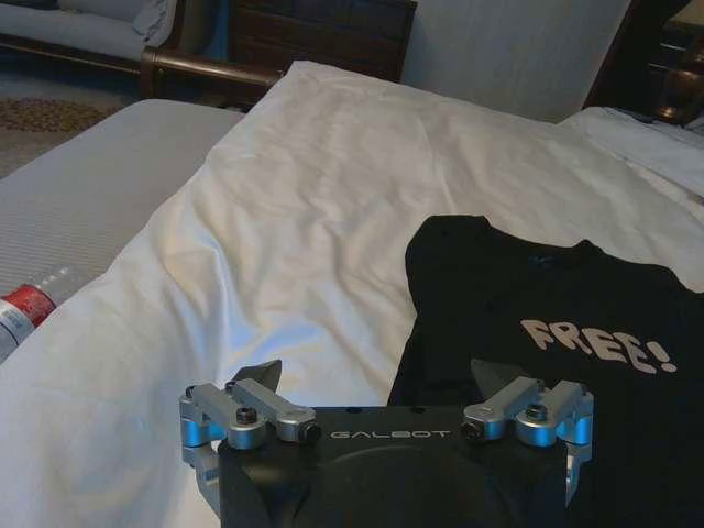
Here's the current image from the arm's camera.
the point at <402, 120> camera depth (cm): 107.5
the point at <252, 339> depth (cm): 39.5
range the point at <470, 84> to the point at <311, 388> (cm): 355.2
closest between the point at <473, 278> and the point at <311, 388>: point at <311, 388>
